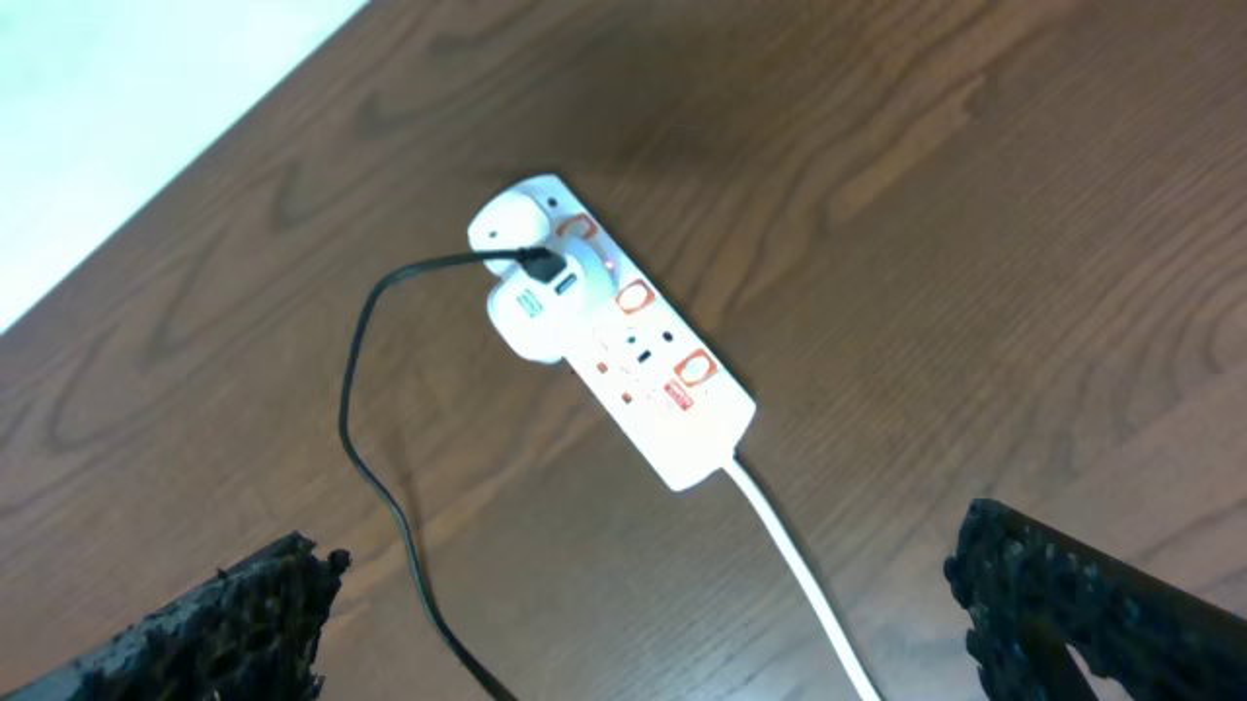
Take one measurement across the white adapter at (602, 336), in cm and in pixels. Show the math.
True span ≈ 20.6 cm
Edges: (486, 207), (719, 466)
Span in the image = √((719 − 486)² + (466 − 207)²) = 348 px
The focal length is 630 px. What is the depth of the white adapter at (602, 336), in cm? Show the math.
Depth = focal length × true span / span in the image = 630 × 20.6 / 348 = 37.3 cm
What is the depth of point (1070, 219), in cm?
34.3
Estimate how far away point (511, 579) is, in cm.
37.9
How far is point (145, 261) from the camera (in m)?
0.474
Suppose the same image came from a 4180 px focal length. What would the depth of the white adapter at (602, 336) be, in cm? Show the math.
Depth = focal length × true span / span in the image = 4180 × 20.6 / 348 = 247.4 cm
